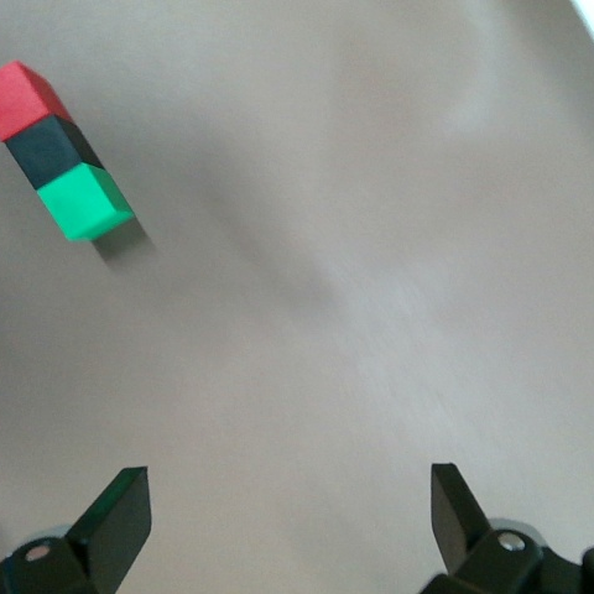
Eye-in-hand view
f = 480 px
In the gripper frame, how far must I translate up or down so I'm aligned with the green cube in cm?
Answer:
10.5 centimetres up
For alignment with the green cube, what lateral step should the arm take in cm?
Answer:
13.0 centimetres left
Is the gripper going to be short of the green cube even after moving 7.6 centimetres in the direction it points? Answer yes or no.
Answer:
yes
